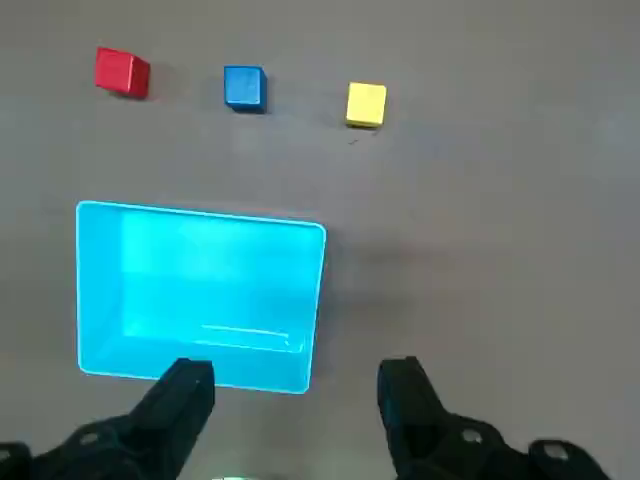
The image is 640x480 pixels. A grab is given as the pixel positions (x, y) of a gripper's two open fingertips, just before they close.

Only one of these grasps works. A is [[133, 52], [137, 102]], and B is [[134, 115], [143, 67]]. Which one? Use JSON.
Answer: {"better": "A", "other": "finger_hits_object"}

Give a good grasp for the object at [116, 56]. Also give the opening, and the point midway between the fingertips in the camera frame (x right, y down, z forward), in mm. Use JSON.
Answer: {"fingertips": [[106, 95], [148, 56]], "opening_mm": 82, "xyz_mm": [-273, -234, 533]}

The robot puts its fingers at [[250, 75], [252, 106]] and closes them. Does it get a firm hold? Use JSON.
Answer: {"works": false, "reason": "too_narrow"}

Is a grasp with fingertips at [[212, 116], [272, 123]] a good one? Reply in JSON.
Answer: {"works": false, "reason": "slips"}

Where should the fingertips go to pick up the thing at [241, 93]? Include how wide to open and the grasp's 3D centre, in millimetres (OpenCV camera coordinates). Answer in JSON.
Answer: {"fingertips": [[222, 91], [273, 91]], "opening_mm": 71, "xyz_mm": [-105, -213, 538]}

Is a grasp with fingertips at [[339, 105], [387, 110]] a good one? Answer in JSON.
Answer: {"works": true}

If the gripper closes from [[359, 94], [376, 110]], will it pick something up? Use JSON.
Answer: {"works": false, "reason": "too_narrow"}

